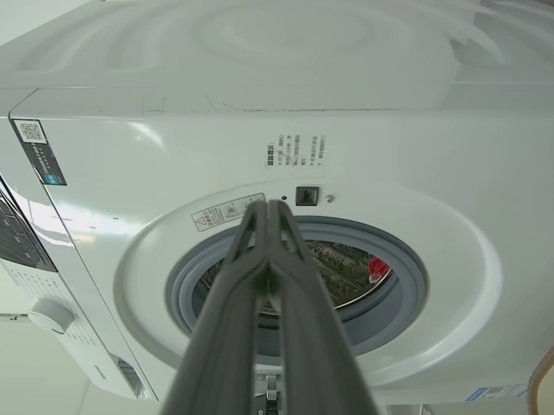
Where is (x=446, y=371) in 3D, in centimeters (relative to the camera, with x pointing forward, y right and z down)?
(56.5, 27.8, 26.9)

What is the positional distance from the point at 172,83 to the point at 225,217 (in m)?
0.14

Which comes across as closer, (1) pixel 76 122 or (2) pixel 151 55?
(1) pixel 76 122

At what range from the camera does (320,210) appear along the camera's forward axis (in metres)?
0.35

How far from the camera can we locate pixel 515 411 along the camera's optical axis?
725 millimetres

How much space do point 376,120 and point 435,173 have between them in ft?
0.26

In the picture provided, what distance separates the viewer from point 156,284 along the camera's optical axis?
42.2 cm

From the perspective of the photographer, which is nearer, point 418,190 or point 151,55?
point 418,190

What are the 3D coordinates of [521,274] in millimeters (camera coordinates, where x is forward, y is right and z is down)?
(393, 281, 78)

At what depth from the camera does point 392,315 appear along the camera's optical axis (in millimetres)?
500

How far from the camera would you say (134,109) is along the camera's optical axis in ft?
0.84

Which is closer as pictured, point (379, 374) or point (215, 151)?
point (215, 151)

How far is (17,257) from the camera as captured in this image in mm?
376

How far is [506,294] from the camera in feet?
1.37

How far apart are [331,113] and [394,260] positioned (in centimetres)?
21.5

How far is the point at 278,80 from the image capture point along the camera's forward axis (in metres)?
0.30

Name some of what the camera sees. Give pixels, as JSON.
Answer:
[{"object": "clothes", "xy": [378, 268]}]

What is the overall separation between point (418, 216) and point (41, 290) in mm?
461
